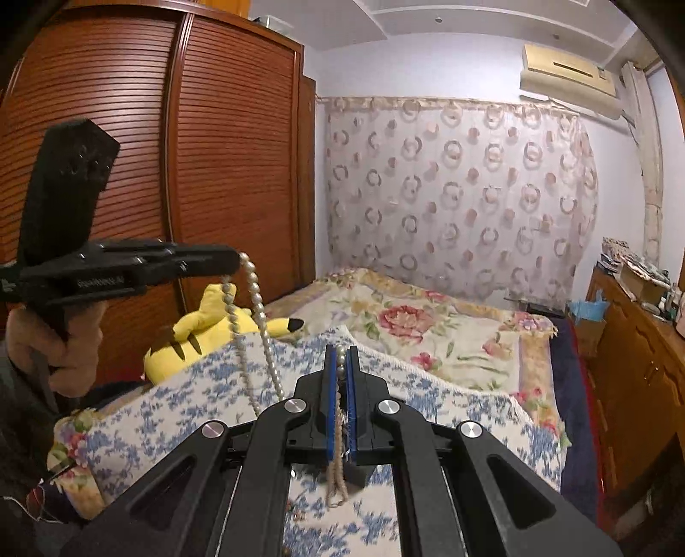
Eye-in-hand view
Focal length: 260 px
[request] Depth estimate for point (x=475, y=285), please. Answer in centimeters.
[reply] about 194.1 centimeters
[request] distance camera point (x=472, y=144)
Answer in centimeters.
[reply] about 157.2 centimeters
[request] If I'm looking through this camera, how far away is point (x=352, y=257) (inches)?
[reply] about 95.0 inches
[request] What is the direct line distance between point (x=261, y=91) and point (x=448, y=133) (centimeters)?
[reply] about 140.1 centimeters
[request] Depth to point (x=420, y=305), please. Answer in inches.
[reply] about 51.6 inches
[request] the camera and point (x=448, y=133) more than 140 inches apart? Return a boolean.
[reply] false
